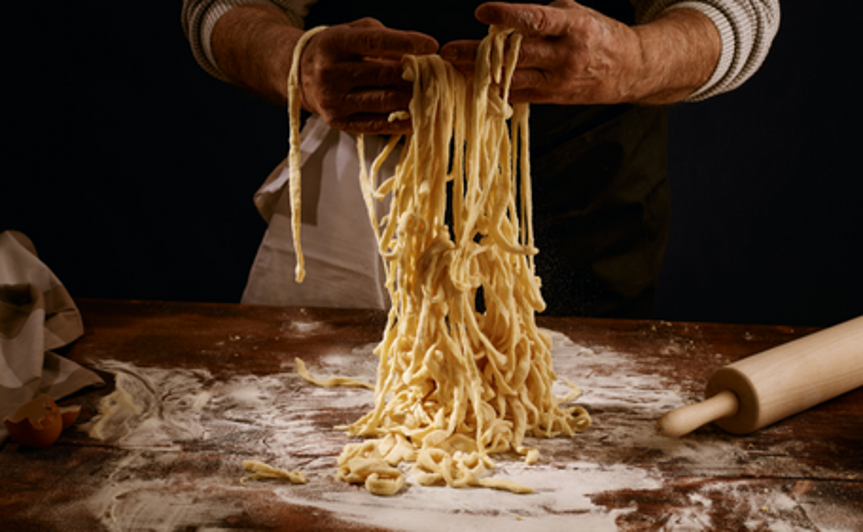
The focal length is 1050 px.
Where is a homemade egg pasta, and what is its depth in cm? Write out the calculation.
Pixel: (443, 284)
Opposite edges: (451, 485), (493, 27)
Size in pixels = √((493 − 451)² + (485 − 27)²) = 460 px
Actual size ≈ 34.0 cm
Distance = focal length × actual size / size in pixels = 1050 × 34.0 / 460 = 77.6 cm
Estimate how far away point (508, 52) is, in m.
0.73
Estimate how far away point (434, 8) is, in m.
1.05
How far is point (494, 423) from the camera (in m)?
0.78
